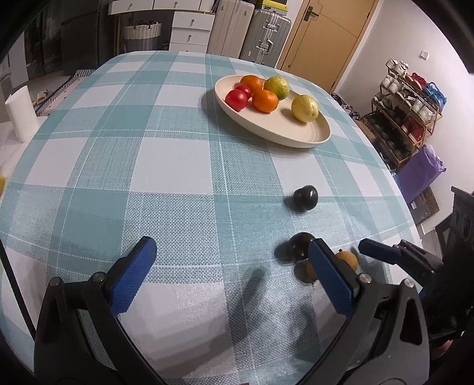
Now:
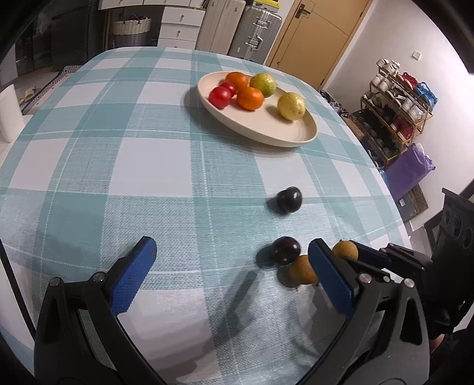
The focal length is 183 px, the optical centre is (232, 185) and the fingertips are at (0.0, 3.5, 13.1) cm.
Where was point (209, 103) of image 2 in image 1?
[227, 105]
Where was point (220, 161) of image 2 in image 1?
[239, 160]
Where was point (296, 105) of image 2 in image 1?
[310, 107]
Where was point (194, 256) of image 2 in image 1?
[215, 250]
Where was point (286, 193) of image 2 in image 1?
[303, 191]
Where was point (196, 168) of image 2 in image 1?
[215, 167]
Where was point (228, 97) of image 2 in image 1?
[244, 100]
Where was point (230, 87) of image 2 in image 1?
[245, 90]
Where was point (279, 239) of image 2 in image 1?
[297, 235]
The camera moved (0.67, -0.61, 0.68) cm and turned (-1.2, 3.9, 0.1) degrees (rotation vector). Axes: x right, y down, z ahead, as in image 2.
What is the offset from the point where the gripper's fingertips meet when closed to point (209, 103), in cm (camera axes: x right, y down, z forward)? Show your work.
In image 1: (227, 105)
Lens distortion: small
With the camera's turn undone = (227, 105) rotated by (1.2, -3.9, -0.1) degrees = (214, 100)
Disparity in x = 214 − 209 = 5 px, too small to triangulate
Depth ≈ 21.9 cm
Right of the camera ≈ -3.0 cm
Down from the camera ≈ -10.7 cm
Offset = (right, down, depth) − fingertips = (-3.0, -10.7, 21.9) − (0.0, 3.5, 13.1) = (-3.0, -14.2, 8.8) cm
If I closed now, would that point be between the fingertips? no
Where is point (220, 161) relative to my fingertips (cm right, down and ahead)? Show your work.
In image 1: (239, 160)
Lens distortion: small
With the camera's turn undone = (239, 160) rotated by (1.2, -3.9, -0.1) degrees = (226, 156)
Disparity in x = 226 − 220 = 6 px, too small to triangulate
Depth ≈ 20.8 cm
Right of the camera = (x − centre x) × depth / focal length = (220 − 232) × 20.8 / 183 = -1.4 cm
Down from the camera = (y − centre y) × depth / focal length = (161 − 185) × 20.8 / 183 = -2.7 cm
Offset = (right, down, depth) − fingertips = (-1.4, -2.7, 20.8) − (0.0, 3.5, 13.1) = (-1.4, -6.2, 7.7) cm
If I closed now, would that point be between the fingertips? no
